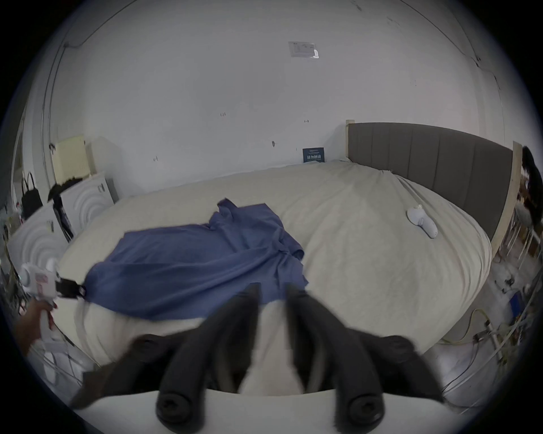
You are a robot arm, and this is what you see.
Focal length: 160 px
The point at (137, 199) — depth? (in inches)
It's about 36.3 in away.
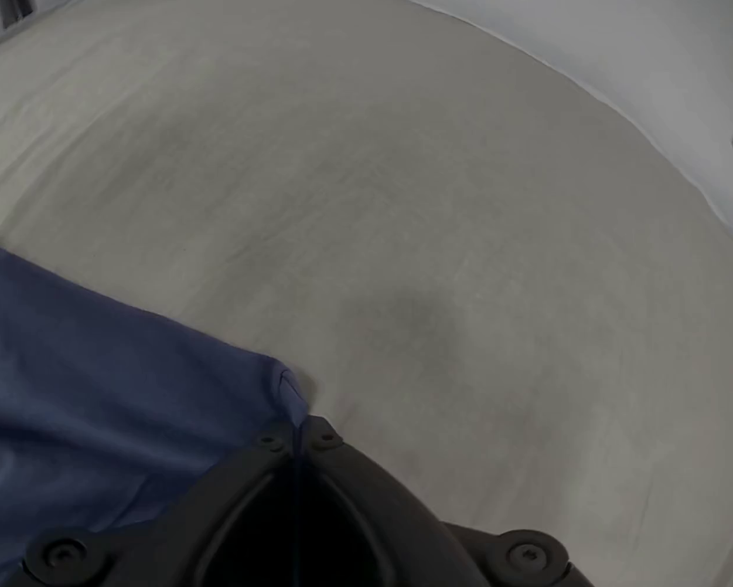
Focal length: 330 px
The point at (179, 206) — depth? (in inches)
It's about 5.6 in away.
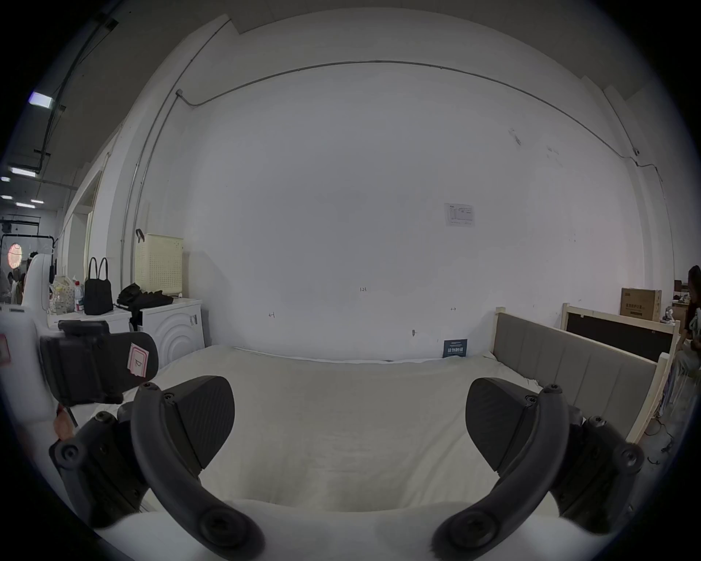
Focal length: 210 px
The point at (205, 159) — depth? (in inches)
It's about 57.8 in away.
